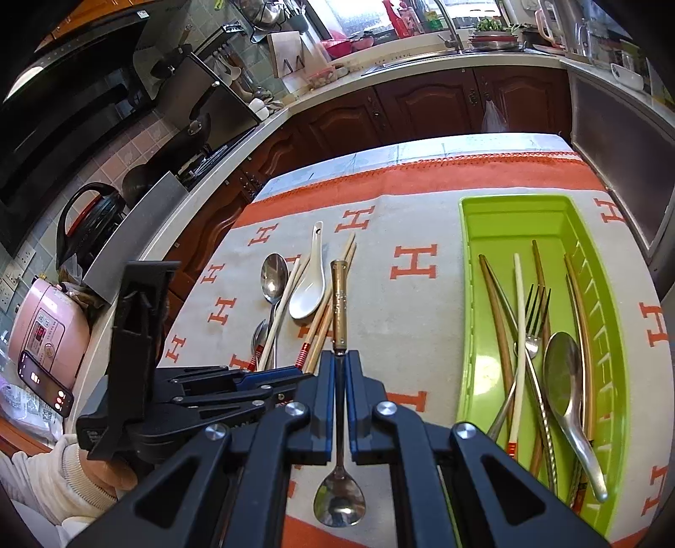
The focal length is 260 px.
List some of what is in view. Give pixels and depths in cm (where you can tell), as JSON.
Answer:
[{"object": "phone", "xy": [44, 386]}, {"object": "brass-handled spoon", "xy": [338, 304], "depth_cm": 12.4}, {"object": "green tray", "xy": [468, 304], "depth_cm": 15.1}, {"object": "steel spoon", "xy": [563, 387]}, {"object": "fork", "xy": [533, 312], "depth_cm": 16.3}, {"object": "pink cooker", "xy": [46, 337]}]

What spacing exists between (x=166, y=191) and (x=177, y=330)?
37.7cm

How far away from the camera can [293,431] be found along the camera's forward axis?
74 millimetres

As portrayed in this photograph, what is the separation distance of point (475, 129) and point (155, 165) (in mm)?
1120

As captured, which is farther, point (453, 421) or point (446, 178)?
point (446, 178)

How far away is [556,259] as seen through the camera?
17.5 cm

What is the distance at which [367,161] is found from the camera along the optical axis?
1.425ft

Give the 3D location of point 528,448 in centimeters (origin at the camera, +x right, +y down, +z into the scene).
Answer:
(12.6, 10.5, 11.2)

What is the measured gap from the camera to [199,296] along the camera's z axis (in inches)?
15.78

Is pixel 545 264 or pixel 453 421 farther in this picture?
pixel 545 264

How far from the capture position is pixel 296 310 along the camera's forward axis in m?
0.268

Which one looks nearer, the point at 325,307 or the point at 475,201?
the point at 475,201

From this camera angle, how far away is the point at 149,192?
0.463 meters

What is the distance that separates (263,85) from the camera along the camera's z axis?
2.889 feet

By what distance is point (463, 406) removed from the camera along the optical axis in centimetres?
11.9

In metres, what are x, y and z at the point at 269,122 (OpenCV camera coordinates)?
(-0.245, -0.599, 0.753)

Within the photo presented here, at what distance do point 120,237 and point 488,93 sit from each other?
1148 millimetres

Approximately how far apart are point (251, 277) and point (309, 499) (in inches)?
11.56
